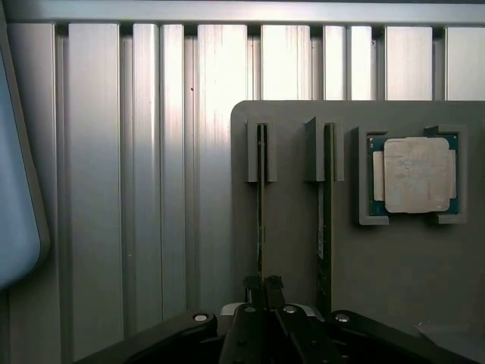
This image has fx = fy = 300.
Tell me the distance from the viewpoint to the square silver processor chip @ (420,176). 17.0 centimeters, roughly.
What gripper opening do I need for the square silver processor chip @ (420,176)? Somewhere near 4.1 centimeters.
